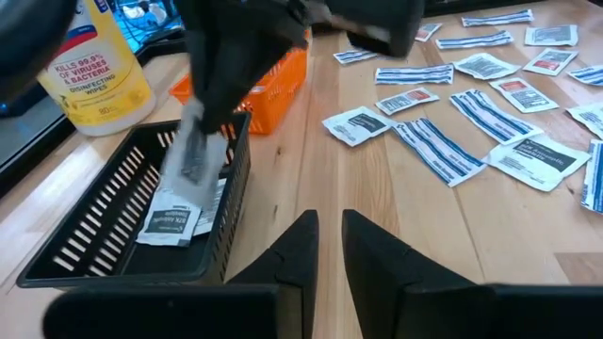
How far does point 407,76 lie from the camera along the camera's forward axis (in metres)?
0.368

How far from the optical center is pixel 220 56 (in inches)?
6.43

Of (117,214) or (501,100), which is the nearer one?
(117,214)

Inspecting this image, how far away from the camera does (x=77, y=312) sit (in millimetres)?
35

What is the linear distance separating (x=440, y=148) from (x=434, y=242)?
9.9 cm

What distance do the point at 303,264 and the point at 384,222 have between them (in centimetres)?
16.6

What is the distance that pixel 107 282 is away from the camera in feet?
0.521

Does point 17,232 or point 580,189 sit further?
point 17,232

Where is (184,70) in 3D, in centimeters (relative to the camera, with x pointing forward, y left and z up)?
(51.1, 20.1, 17.2)

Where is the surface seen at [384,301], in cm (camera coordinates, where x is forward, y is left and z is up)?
(6.6, -1.8, -2.8)

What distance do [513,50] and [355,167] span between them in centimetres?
28.0

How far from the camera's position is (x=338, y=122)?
0.320 metres

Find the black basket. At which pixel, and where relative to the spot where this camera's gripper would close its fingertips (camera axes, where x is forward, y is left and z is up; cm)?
(112, 226), offset (12.0, 15.5, -2.2)

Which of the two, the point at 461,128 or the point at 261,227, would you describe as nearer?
the point at 261,227

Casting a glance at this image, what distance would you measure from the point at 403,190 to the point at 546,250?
0.096 metres

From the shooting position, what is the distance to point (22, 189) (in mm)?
329

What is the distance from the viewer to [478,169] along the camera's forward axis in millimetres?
241

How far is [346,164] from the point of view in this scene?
274mm
